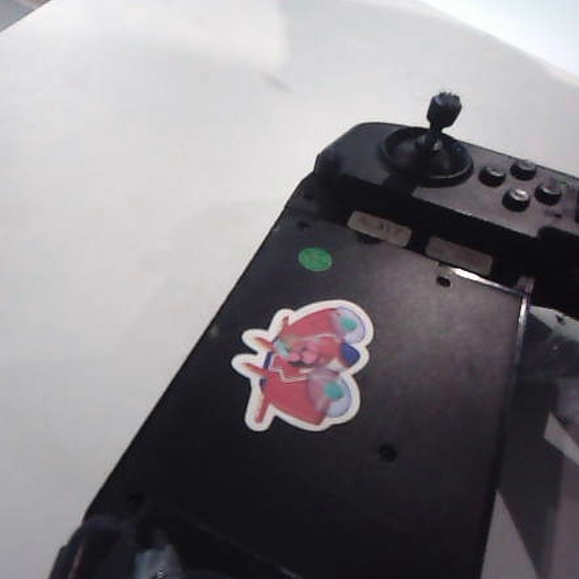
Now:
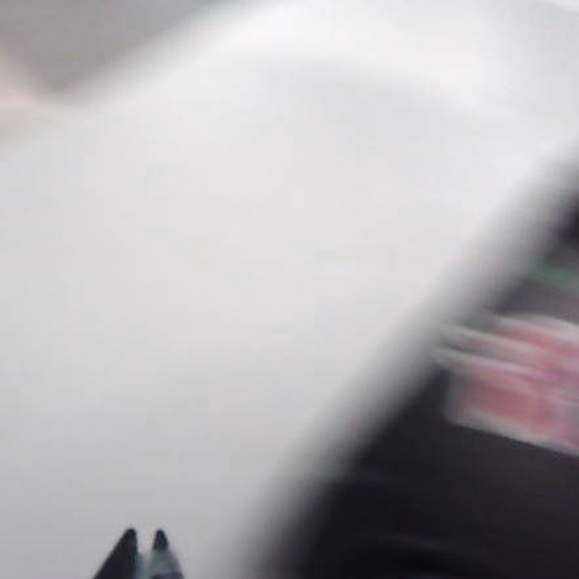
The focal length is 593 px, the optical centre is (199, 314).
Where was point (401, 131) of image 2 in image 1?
[147, 124]
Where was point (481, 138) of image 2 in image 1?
[224, 120]
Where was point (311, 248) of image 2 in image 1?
[63, 248]
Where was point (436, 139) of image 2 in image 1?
[182, 126]
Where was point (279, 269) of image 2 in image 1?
[31, 274]
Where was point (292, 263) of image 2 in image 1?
[45, 266]
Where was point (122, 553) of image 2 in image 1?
on the gripper
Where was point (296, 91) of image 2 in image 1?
[35, 98]
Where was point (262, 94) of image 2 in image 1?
out of view
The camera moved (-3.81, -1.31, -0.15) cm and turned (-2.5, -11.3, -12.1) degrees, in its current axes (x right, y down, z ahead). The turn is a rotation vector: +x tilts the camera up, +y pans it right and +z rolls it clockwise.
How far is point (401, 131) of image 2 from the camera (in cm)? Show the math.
In image 1: (147, 124)
Lens distortion: small
Without the rotation = (147, 124) rotated by (2.5, 11.3, 12.1) degrees = (309, 99)
Shift in x = 309 - 401 = -92 px
Pixels from centre = 309 - 199 = 110 px
Depth = (focal length * move right - pixels from centre * move ahead) / shift = (593 * (-3.81) - 110 * (-0.15)) / (-92) = (-2259.33 - (-16.5)) / (-92) = -2242.83 / (-92) = 24.4 cm
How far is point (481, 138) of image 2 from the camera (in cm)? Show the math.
In image 1: (224, 120)
Lens distortion: small
Without the rotation = (224, 120) rotated by (2.5, 11.3, 12.1) degrees = (390, 106)
Shift in x = 390 - 481 = -91 px
Pixels from centre = 390 - 199 = 191 px
Depth = (focal length * move right - pixels from centre * move ahead) / shift = (593 * (-3.81) - 191 * (-0.15)) / (-91) = (-2259.33 - (-28.65)) / (-91) = -2230.68 / (-91) = 24.5 cm
